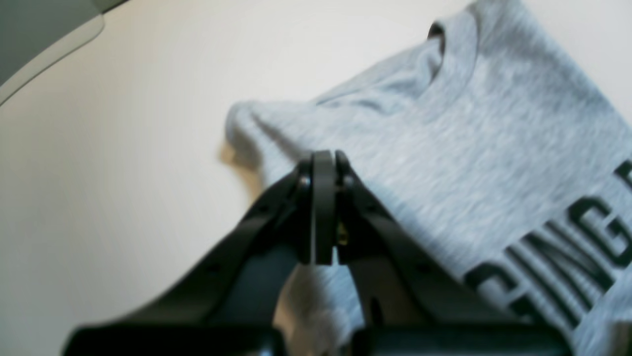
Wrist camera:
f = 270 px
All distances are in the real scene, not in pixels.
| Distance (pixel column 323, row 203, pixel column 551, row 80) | 187 mm |
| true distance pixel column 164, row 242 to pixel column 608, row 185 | 277 mm |
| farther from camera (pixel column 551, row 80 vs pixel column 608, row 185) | pixel column 551, row 80 |
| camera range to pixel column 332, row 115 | 197 mm |
